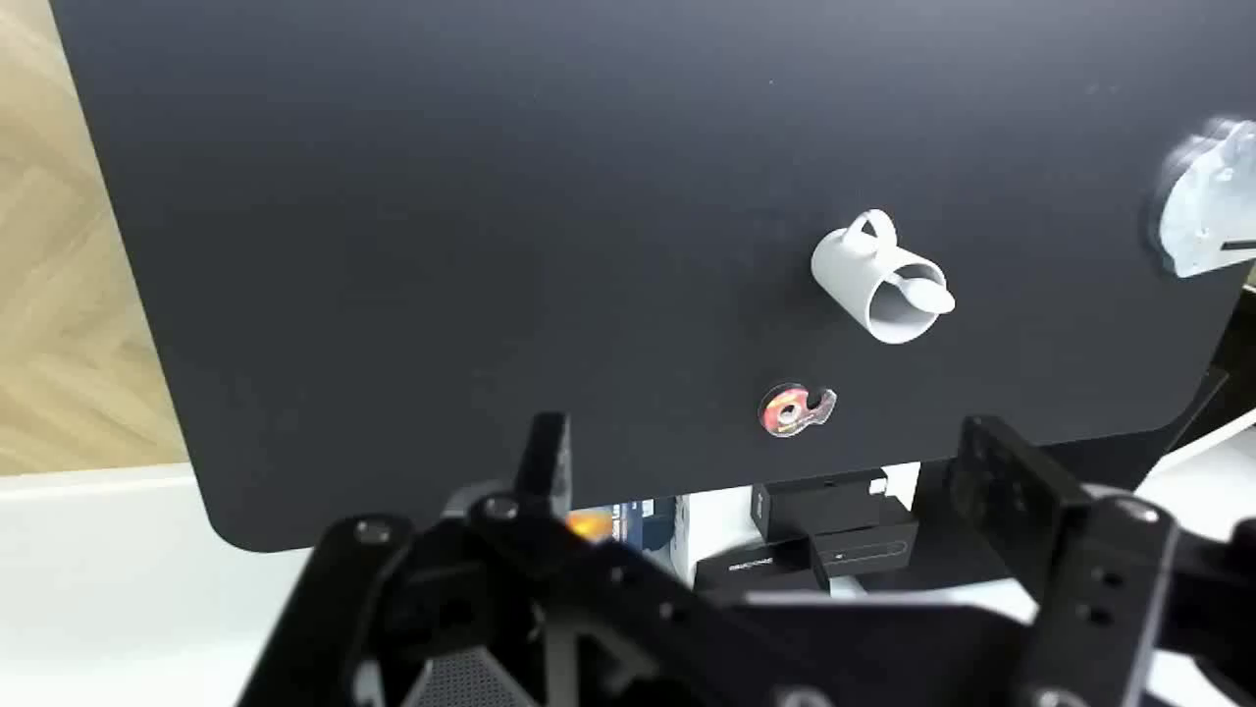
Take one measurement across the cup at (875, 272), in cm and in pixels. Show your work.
Physical span ≈ 14.0 cm
Endpoints: (834, 231), (929, 326)
Apparent span = sqrt((929 - 834)^2 + (326 - 231)^2) = 134 px
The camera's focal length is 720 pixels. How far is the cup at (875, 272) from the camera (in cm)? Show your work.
Distance = focal length * physical span / apparent span = 720 * 14.0 / 134 = 75.2 cm
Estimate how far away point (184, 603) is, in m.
1.21
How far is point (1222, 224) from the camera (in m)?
0.89
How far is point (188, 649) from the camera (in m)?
1.14
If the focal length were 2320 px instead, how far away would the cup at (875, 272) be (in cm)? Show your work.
Distance = focal length * physical span / apparent span = 2320 * 14.0 / 134 = 242.4 cm
